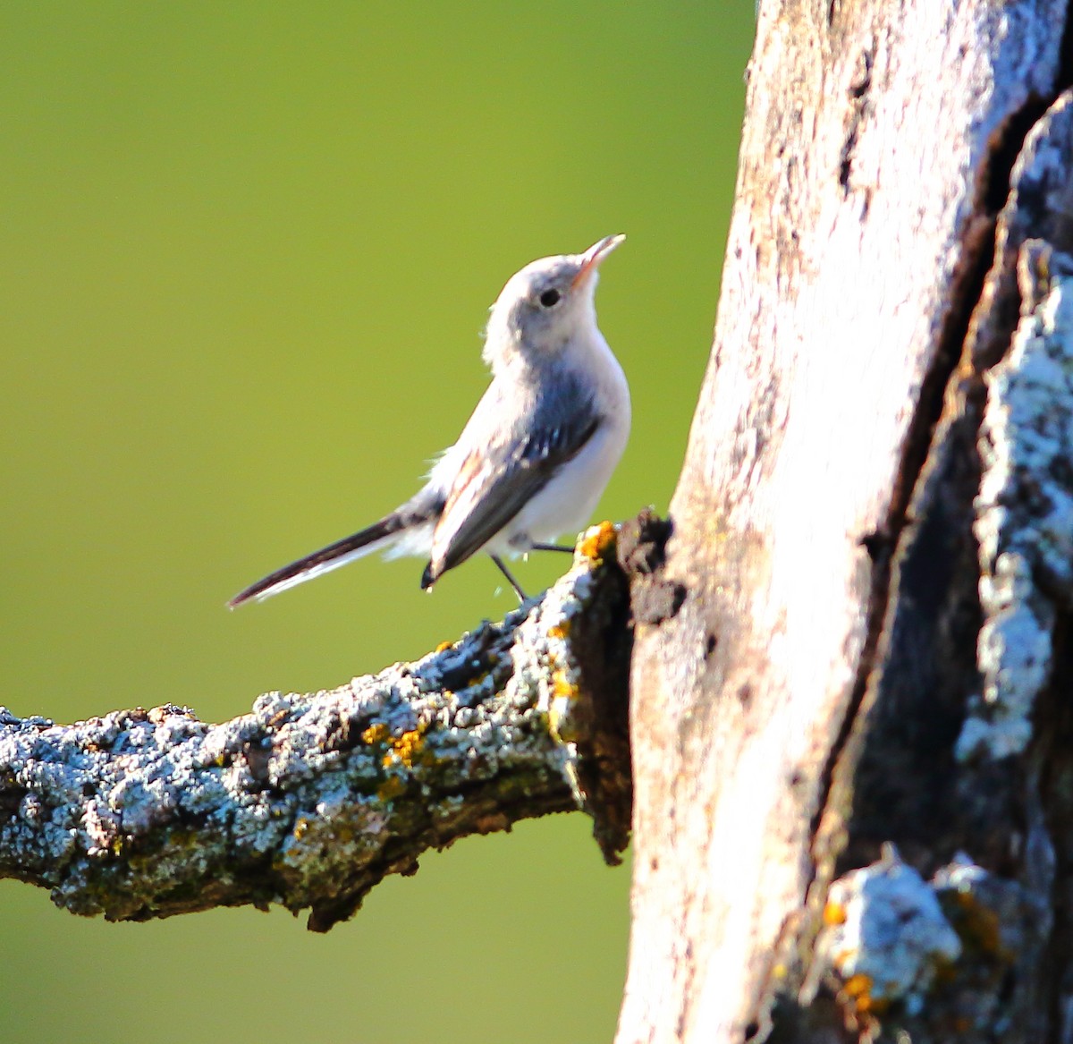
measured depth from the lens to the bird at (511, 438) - 39.6 cm
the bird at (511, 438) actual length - 10.7 cm
